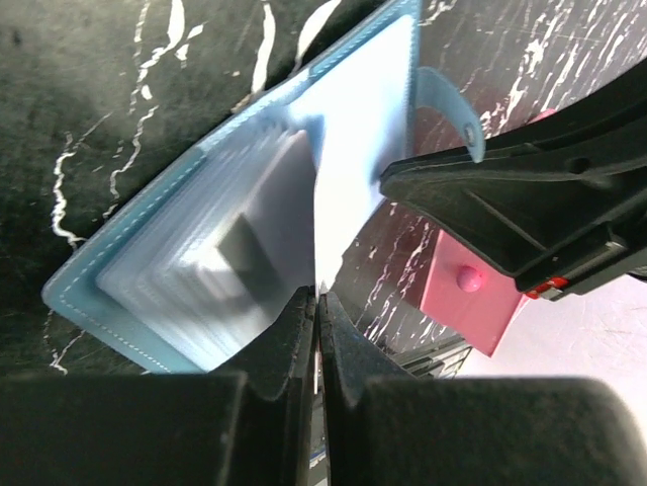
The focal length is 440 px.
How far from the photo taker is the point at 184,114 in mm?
121

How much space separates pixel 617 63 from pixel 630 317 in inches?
15.55

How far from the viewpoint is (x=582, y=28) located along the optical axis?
14.83 inches

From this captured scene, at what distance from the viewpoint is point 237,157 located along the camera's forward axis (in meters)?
0.129

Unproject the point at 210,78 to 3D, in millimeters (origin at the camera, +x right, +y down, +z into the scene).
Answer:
(-31, -46, 121)

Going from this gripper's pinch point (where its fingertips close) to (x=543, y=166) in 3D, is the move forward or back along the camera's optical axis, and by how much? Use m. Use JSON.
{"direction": "forward", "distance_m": 0.029}

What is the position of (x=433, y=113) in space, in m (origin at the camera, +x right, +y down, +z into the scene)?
(0.060, -0.070, 0.238)

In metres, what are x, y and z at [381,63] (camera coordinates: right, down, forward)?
(0.022, -0.068, 0.165)

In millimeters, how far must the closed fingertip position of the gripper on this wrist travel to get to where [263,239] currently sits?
29

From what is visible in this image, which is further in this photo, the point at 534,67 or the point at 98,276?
the point at 534,67

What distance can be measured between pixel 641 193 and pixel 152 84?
177 millimetres

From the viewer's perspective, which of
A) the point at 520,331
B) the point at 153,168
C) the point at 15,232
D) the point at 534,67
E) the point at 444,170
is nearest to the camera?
the point at 15,232

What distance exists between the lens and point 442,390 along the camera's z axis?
0.033 metres

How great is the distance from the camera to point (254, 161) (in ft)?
0.423

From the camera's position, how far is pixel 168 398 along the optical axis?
0.032m

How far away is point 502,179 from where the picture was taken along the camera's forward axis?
0.190m

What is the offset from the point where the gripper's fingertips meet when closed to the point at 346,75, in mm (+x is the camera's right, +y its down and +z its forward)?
(11, -78, 5)

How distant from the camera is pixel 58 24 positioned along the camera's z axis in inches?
3.47

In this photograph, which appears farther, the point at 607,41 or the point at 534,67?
the point at 607,41

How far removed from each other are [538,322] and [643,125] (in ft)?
2.255

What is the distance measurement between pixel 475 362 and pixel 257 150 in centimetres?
80.0

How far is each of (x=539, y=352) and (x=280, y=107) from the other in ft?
2.546

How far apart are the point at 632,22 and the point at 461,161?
1.682 ft

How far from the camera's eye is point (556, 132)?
0.605ft

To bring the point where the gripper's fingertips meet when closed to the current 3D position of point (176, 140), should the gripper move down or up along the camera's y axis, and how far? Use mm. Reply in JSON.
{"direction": "up", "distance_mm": 48}

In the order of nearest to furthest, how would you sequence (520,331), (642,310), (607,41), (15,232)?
(15,232)
(607,41)
(642,310)
(520,331)

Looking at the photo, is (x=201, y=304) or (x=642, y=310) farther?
(x=642, y=310)
